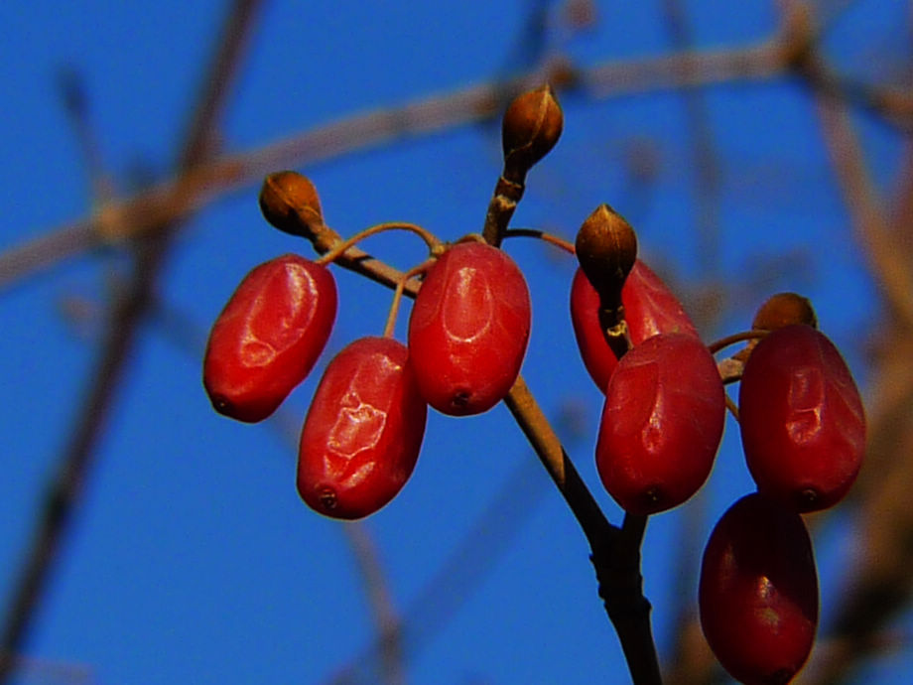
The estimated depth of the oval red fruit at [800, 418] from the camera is 175 mm.
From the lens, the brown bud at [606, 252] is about 175 mm away.
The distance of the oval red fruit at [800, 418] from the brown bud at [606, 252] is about 20 mm.
